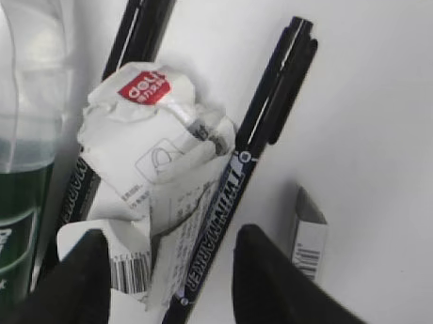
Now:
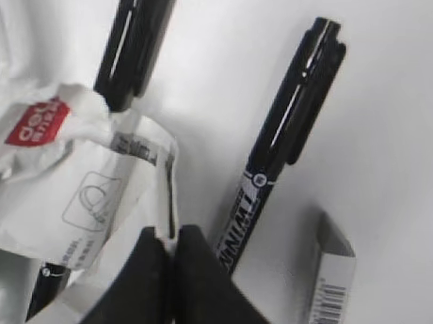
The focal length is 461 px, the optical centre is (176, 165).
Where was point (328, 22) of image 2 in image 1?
[302, 20]
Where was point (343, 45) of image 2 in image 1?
[315, 40]
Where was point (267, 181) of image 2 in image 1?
[251, 158]
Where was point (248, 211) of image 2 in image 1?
[235, 185]
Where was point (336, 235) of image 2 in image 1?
[311, 206]
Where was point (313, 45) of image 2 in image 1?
[291, 40]
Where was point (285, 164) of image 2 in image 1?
[267, 144]
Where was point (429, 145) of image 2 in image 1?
[390, 128]
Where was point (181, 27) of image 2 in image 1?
[179, 24]
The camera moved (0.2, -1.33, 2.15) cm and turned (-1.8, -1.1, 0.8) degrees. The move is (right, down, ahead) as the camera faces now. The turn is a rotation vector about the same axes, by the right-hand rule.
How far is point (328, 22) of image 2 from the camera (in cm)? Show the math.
Same point in image 1: (302, 20)
Lens distortion: small
With the camera's turn undone = (302, 20) rotated by (1.8, 1.1, -0.8) degrees = (311, 1)
Parallax in y = 1 - 22 = -21 px
Pixels from centre = 1 - 165 = -164 px
Depth = (focal length * move down - pixels from centre * move ahead) / parallax = (461 * (-1.33) - (-164) * 2.15) / (-21) = (-613.13 - (-352.6)) / (-21) = -260.53 / (-21) = 12.4 cm
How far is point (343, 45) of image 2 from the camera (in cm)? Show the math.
Same point in image 1: (315, 40)
Lens distortion: small
With the camera's turn undone = (315, 40) rotated by (1.8, 1.1, -0.8) degrees = (324, 21)
Parallax in y = 21 - 45 = -24 px
Pixels from centre = 21 - 165 = -144 px
Depth = (focal length * move down - pixels from centre * move ahead) / parallax = (461 * (-1.33) - (-144) * 2.15) / (-24) = (-613.13 - (-309.6)) / (-24) = -303.53 / (-24) = 12.6 cm
